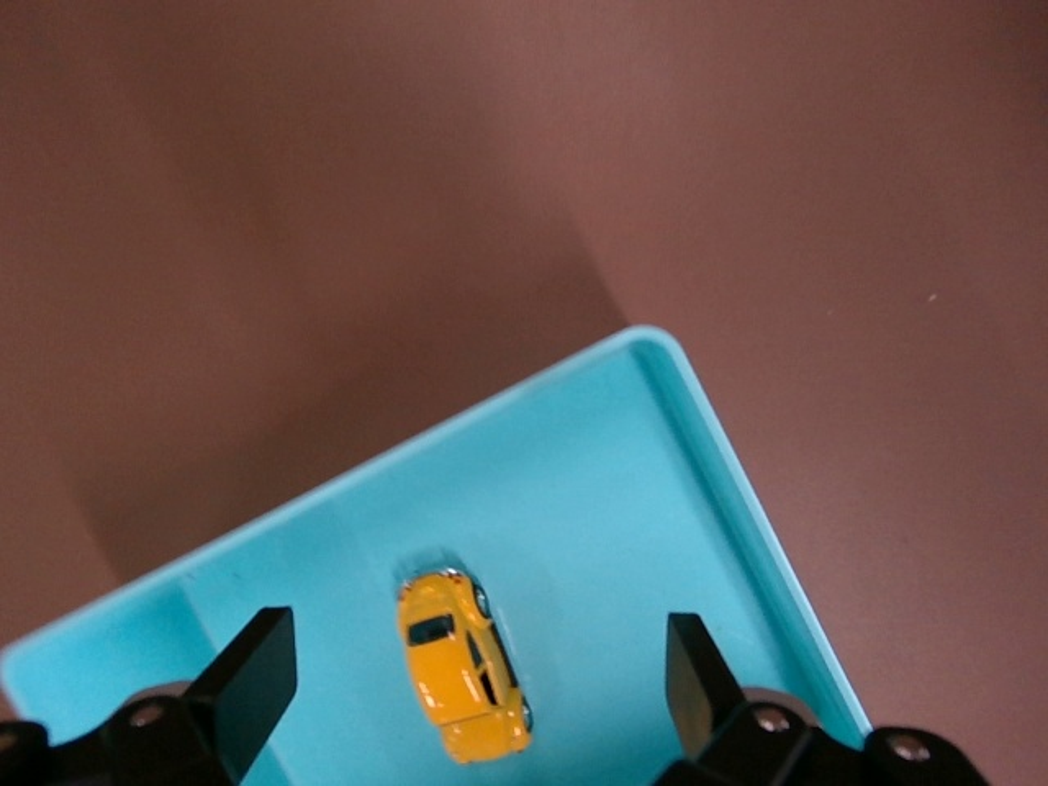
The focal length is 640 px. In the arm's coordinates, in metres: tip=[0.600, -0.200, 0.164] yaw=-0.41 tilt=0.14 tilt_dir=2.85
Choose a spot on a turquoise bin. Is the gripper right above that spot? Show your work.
Turquoise bin: at (591, 492)
Going straight down, the gripper lands at: (549, 468)
Error right in the image ≈ 0.023 m
Error up in the image ≈ -0.012 m
Image right, in the arm's axes = (cos(yaw), sin(yaw)) = (cos(-0.41), sin(-0.41)) = (0.917, -0.399)
Image up, in the arm's axes = (-sin(yaw), cos(yaw)) = (0.399, 0.917)
Move = error right × image right + error up × image up = 0.023 × (0.917, -0.399) + (-0.012) × (0.399, 0.917) = (0.016, -0.020) m
Target = tip + move = (0.600, -0.200) + (0.016, -0.020) = (0.616, -0.220) m
Distance to move = √(0.016² + (-0.020)²) = 0.026 m
Lined up (within 0.02 m)? 0.026 ≥ 0.02, so no
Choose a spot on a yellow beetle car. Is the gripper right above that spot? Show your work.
Yellow beetle car: at (464, 678)
Going straight down, the gripper lands at: (549, 468)
Error right in the image ≈ -0.038 m
Error up in the image ≈ -0.096 m
Image right, in the arm's axes = (cos(yaw), sin(yaw)) = (cos(-0.41), sin(-0.41)) = (0.917, -0.399)
Image up, in the arm's axes = (-sin(yaw), cos(yaw)) = (0.399, 0.917)
Move = error right × image right + error up × image up = -0.038 × (0.917, -0.399) + (-0.096) × (0.399, 0.917) = (-0.073, -0.073) m
Target = tip + move = (0.600, -0.200) + (-0.073, -0.073) = (0.527, -0.273) m
Distance to move = √((-0.073)² + (-0.073)²) = 0.103 m
Lined up (within 0.02 m)? 0.103 ≥ 0.02, so no
